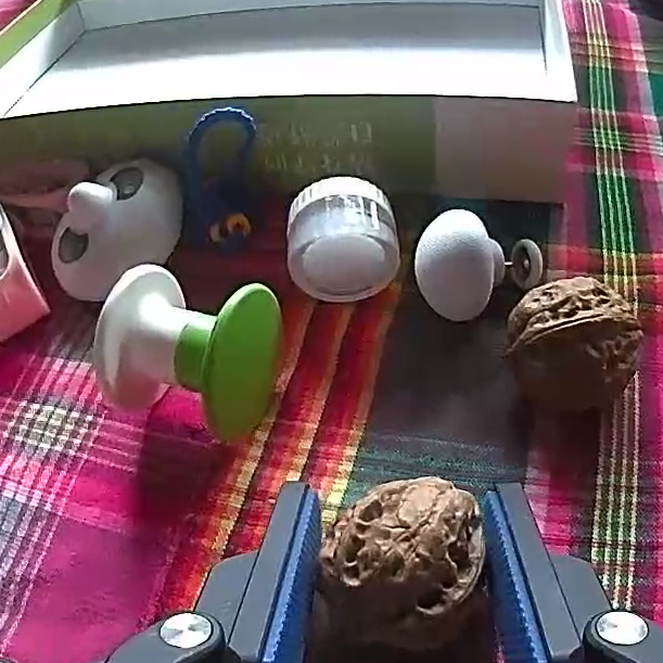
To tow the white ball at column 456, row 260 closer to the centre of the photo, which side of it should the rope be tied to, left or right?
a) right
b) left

b

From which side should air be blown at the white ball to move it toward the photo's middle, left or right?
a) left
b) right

b

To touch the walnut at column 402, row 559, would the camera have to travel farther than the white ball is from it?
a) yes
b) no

b

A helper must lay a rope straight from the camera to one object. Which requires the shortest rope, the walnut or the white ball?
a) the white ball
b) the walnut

b

